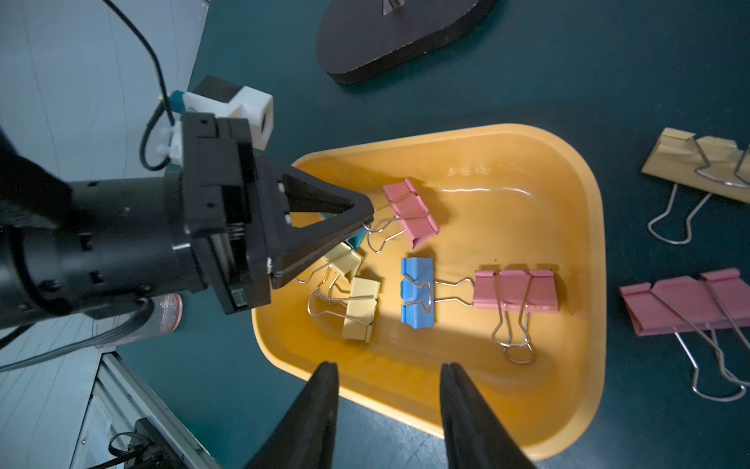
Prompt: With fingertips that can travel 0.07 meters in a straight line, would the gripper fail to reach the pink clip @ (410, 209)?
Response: yep

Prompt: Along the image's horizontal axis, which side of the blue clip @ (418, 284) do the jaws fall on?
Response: left

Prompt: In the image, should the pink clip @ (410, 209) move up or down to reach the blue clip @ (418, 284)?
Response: down

